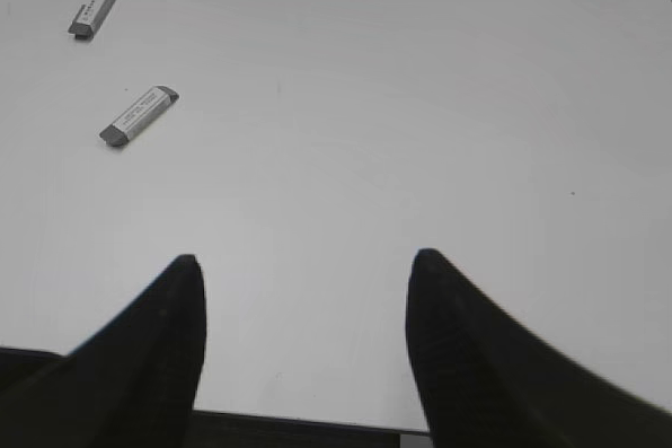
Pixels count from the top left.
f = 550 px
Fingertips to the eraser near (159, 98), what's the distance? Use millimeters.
323 mm.
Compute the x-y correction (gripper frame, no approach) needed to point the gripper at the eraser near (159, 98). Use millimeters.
105 mm to the left; 42 mm down.
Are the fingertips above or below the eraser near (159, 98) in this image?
Below.
